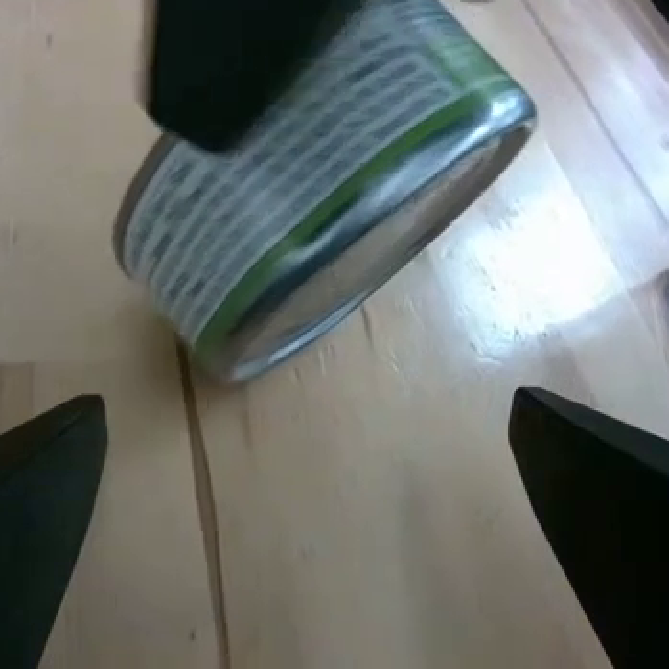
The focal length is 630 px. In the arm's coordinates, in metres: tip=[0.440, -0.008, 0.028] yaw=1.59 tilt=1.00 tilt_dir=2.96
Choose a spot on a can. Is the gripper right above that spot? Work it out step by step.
Can: at (265, 230)
Spot straight below the gripper: (255, 505)
Error right in the image ≈ -0.018 m
Error up in the image ≈ 0.024 m
Image right, in the arm's axes = (cos(yaw), sin(yaw)) = (cos(1.59), sin(1.59)) = (-0.019, 1.000)
Image up, in the arm's axes = (-sin(yaw), cos(yaw)) = (-1.000, -0.019)
Move = error right × image right + error up × image up = -0.018 × (-0.019, 1.000) + 0.024 × (-1.000, -0.019) = (-0.024, -0.018) m
New position = tip + move = (0.440, -0.008) + (-0.024, -0.018) = (0.416, -0.026) m
Distance to move = √((-0.024)² + (-0.018)²) = 0.030 m
Lined up (within 0.02 m)? 0.030 ≥ 0.02, so no
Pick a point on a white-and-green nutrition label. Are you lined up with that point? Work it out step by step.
White-and-green nutrition label: at (219, 207)
Spot straight below the gripper: (255, 505)
Error right in the image ≈ -0.024 m
Error up in the image ≈ 0.029 m
Image right, in the arm's axes = (cos(yaw), sin(yaw)) = (cos(1.59), sin(1.59)) = (-0.019, 1.000)
Image up, in the arm's axes = (-sin(yaw), cos(yaw)) = (-1.000, -0.019)
Move = error right × image right + error up × image up = -0.024 × (-0.019, 1.000) + 0.029 × (-1.000, -0.019) = (-0.029, -0.025) m
New position = tip + move = (0.440, -0.008) + (-0.029, -0.025) = (0.411, -0.033) m
Distance to move = √((-0.029)² + (-0.025)²) = 0.038 m
Lined up (within 0.02 m)? 0.038 ≥ 0.02, so no
